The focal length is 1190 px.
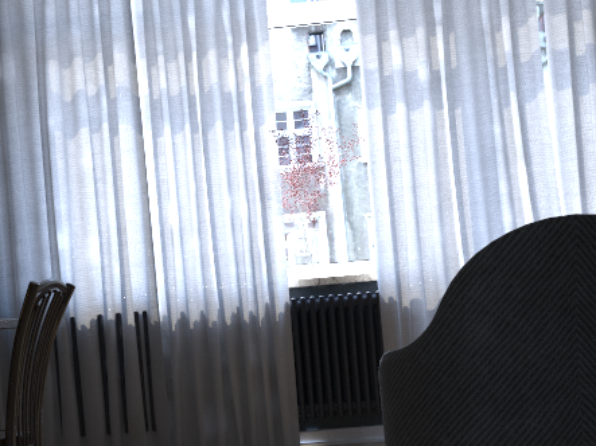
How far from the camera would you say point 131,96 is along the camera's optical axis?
5963mm

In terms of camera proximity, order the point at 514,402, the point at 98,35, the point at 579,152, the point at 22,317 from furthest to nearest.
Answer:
the point at 98,35 > the point at 579,152 > the point at 22,317 > the point at 514,402

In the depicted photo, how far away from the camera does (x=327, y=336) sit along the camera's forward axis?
5.81 metres

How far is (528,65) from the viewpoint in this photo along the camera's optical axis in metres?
5.66

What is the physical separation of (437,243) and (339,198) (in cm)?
69

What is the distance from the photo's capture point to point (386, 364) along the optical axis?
245cm

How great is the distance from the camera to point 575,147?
5651mm

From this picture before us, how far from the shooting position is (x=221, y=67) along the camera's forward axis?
231 inches

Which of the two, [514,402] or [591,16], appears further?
[591,16]

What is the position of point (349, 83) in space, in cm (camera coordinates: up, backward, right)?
(71, -621, 26)

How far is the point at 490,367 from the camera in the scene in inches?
88.9

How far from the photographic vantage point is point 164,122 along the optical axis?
233 inches

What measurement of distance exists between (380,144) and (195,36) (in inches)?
40.9

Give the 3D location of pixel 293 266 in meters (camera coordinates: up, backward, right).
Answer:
(-0.22, -5.96, -0.02)

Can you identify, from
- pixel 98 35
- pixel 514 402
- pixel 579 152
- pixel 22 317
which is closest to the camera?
pixel 514 402

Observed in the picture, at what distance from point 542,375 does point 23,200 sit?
422cm

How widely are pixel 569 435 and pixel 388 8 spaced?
152 inches

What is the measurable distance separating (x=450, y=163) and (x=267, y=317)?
3.79ft

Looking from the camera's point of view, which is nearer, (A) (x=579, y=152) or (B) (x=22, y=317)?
(B) (x=22, y=317)

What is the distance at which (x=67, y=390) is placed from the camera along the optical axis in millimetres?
5885

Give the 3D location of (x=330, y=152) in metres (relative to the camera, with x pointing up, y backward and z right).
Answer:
(0.35, -5.98, 0.16)

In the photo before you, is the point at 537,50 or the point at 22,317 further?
the point at 537,50

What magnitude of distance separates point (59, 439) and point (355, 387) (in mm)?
1510
